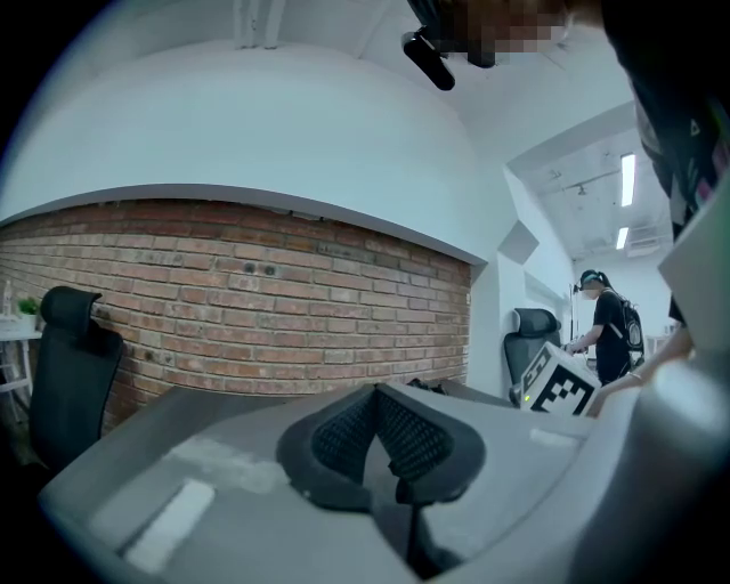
Which one's further back, the spot at (462,172) or the spot at (379,168)? Answer in JSON.
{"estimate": "spot at (462,172)"}
how far away is the spot at (510,184) from the camera in this shot
(Unit: mm) Answer in JSON.
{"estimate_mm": 705}
Is distance camera to the spot at (461,394) smaller than 460mm? Answer in JSON.
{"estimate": false}
So is the spot at (445,193) further from the camera than 1000mm, would you say? Answer in JSON.
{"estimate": false}
How far off is the spot at (392,359) from whoever took this picture in mm? Answer in JSON.
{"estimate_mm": 699}
